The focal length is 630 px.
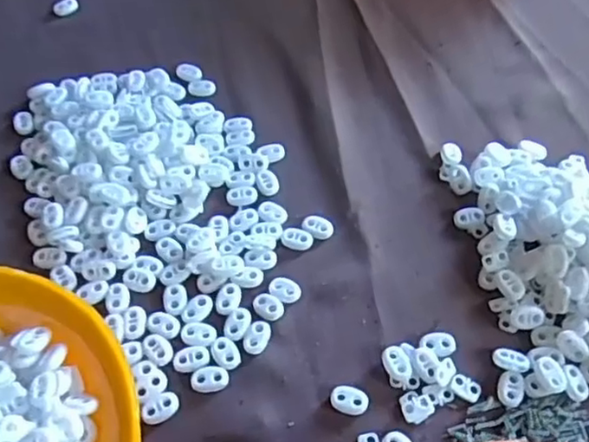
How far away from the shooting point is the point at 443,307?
16.36 inches

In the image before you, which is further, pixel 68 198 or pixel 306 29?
pixel 306 29

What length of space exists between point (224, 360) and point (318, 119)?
0.214 m

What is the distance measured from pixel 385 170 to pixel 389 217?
43mm

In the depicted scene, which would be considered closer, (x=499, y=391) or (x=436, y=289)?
(x=499, y=391)

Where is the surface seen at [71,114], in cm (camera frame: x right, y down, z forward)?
(-17.8, -8.5, 51.8)

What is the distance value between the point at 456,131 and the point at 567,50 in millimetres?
150

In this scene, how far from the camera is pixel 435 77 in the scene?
545 mm

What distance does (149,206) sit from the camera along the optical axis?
0.468 metres

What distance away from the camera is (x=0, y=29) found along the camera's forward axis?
0.603 metres

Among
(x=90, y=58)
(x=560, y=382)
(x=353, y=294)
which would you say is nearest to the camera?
(x=560, y=382)

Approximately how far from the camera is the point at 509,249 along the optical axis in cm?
43.2

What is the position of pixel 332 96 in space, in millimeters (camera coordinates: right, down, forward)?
(32, -104, 529)

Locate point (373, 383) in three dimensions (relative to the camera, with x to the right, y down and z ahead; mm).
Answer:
(49, 100, 389)

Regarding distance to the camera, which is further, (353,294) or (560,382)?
(353,294)

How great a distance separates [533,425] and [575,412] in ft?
0.090

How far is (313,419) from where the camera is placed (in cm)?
37.8

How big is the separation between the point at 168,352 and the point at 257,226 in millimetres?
108

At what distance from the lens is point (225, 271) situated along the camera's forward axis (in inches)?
17.07

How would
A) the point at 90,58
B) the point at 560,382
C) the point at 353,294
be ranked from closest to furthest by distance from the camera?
the point at 560,382, the point at 353,294, the point at 90,58

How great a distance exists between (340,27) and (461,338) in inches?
12.55

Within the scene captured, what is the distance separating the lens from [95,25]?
1.983 ft

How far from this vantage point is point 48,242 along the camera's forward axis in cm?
45.9
